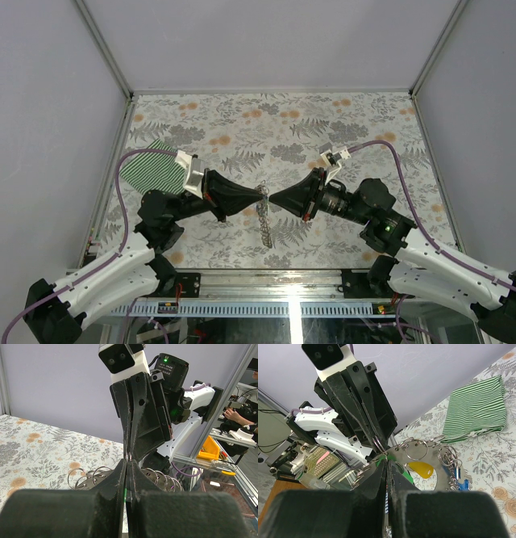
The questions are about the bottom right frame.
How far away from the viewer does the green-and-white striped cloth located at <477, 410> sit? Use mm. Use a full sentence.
Along the camera's viewing axis, the green-and-white striped cloth located at <477, 410> is 537 millimeters out.

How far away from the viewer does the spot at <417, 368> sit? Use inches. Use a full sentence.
In this image, the depth of the spot at <417, 368> is roughly 27.0 inches.

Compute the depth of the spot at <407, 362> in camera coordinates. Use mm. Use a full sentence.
The spot at <407, 362> sits 665 millimeters from the camera.

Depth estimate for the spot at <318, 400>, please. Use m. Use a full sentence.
The estimated depth of the spot at <318, 400> from the camera is 0.673 meters.

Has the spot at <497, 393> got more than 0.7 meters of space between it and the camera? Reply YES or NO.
NO

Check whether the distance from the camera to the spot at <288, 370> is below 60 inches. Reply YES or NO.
YES

